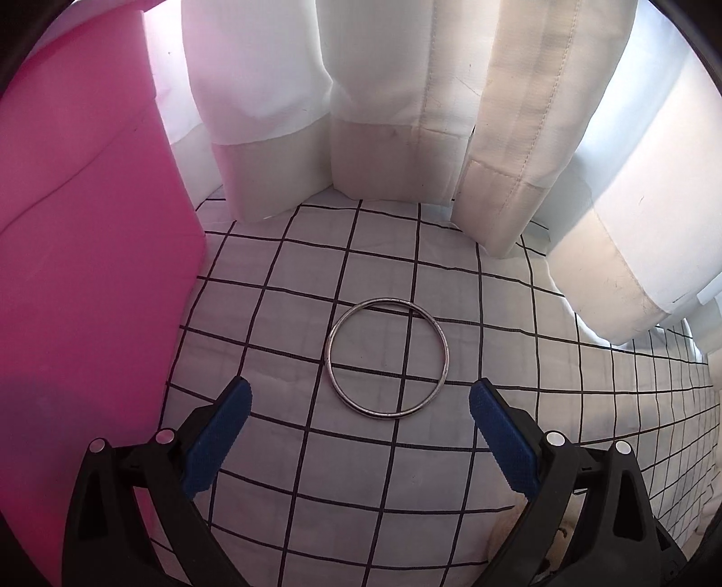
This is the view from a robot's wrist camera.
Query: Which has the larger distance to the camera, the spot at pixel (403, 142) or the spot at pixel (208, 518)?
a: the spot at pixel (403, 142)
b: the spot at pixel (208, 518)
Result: a: the spot at pixel (403, 142)
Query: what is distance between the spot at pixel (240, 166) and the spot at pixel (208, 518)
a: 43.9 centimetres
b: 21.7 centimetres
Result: b: 21.7 centimetres
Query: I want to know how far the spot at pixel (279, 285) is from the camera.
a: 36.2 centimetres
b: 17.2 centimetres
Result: b: 17.2 centimetres
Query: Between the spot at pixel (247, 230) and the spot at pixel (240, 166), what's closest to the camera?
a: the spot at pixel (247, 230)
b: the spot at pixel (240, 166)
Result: b: the spot at pixel (240, 166)
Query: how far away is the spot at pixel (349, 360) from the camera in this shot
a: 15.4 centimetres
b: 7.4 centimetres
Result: a: 15.4 centimetres
